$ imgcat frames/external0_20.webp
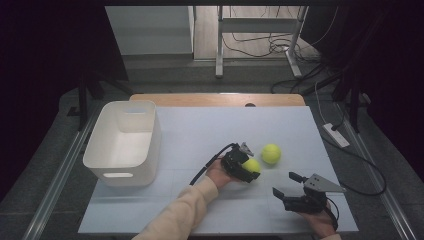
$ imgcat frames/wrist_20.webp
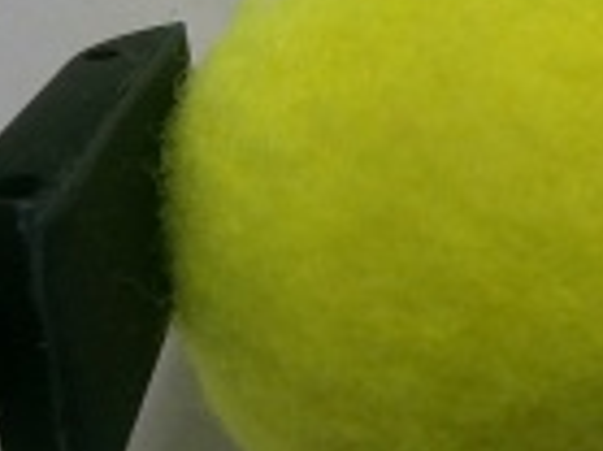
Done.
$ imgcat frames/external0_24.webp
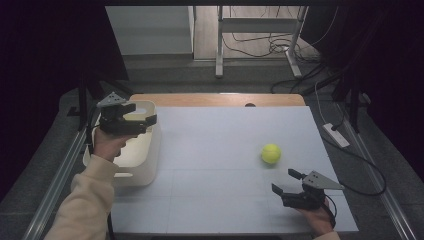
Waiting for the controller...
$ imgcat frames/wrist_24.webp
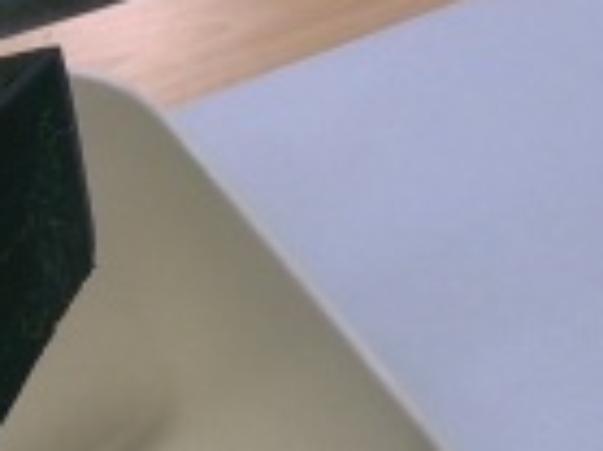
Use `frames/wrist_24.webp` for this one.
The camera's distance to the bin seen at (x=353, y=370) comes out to 0.17m.
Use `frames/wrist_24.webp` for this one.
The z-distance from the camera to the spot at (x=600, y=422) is 0.30m.
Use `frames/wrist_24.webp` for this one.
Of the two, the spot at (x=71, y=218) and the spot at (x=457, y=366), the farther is the spot at (x=457, y=366).
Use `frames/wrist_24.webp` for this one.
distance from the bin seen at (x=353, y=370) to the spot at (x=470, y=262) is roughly 0.18m
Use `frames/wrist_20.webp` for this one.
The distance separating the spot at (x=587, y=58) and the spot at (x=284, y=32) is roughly 0.02m.
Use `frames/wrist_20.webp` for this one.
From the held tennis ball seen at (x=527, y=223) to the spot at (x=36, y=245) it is 0.04m.
